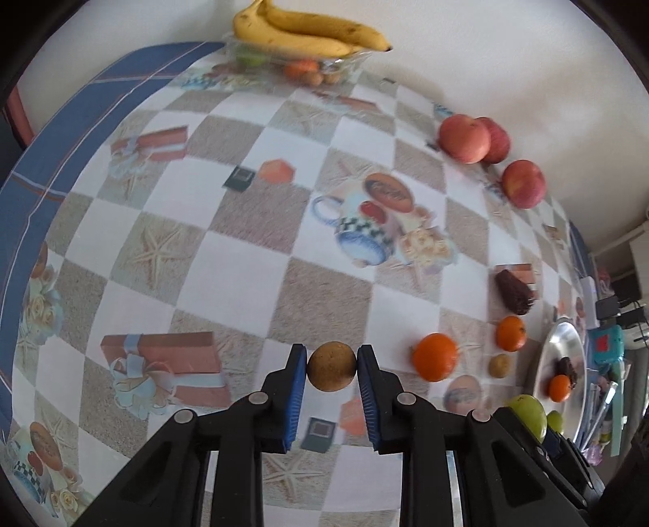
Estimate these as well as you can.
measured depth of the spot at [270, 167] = 19 cm
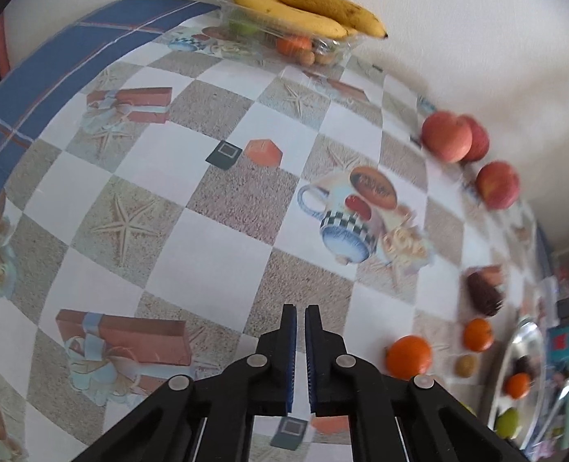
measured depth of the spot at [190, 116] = 18 cm
